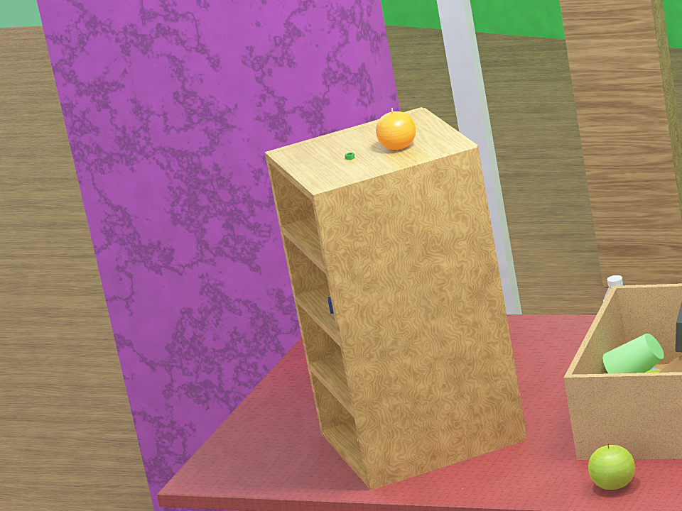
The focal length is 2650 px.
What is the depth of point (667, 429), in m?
4.802
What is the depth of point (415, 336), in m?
4.853
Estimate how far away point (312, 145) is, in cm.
494.8
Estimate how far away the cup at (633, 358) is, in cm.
498.6
